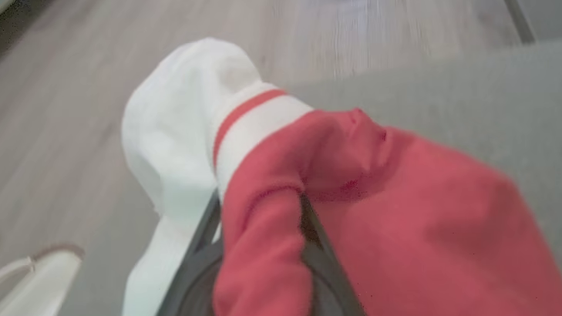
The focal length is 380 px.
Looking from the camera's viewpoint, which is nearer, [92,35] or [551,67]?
[551,67]

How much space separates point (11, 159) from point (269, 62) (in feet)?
2.592

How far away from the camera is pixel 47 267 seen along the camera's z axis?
547 mm

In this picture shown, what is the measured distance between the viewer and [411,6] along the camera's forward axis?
0.954 m

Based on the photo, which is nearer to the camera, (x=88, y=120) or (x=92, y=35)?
(x=88, y=120)

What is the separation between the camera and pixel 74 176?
90.8 centimetres

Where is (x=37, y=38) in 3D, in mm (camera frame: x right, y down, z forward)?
(-1059, -524, 1571)

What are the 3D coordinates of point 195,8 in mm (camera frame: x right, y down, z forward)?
(-294, -514, 1287)

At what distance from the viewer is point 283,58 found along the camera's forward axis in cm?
97.0

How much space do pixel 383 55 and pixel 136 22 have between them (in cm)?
94.5

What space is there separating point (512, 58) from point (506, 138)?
2.92 inches

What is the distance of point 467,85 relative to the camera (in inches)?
8.99

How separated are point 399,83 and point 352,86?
0.031m

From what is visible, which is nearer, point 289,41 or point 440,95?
point 440,95

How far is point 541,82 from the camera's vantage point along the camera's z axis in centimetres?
21.2

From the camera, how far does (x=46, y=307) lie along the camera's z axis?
54.0cm

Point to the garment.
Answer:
(443, 241)

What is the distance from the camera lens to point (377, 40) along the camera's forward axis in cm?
91.0
